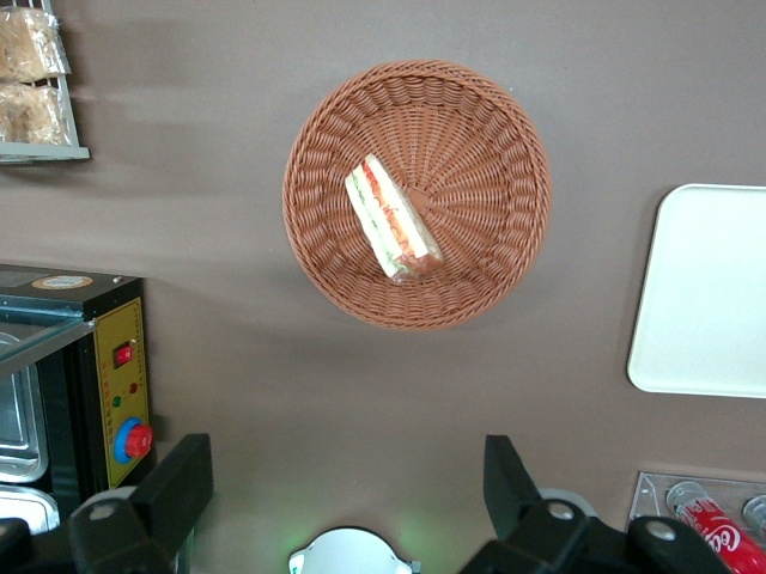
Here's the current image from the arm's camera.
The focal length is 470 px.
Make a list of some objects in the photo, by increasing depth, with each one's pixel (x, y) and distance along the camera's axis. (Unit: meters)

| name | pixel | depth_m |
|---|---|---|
| packaged bread | [402, 245] | 0.456 |
| black yellow toaster oven | [76, 425] | 0.517 |
| brown wicker basket | [464, 152] | 0.528 |
| gray wire rack | [42, 156] | 0.531 |
| packaged bread | [29, 114] | 0.535 |
| silver metal tray | [23, 439] | 0.542 |
| silver metal tray | [35, 507] | 0.559 |
| white tray | [700, 329] | 0.583 |
| red soda can | [689, 501] | 0.624 |

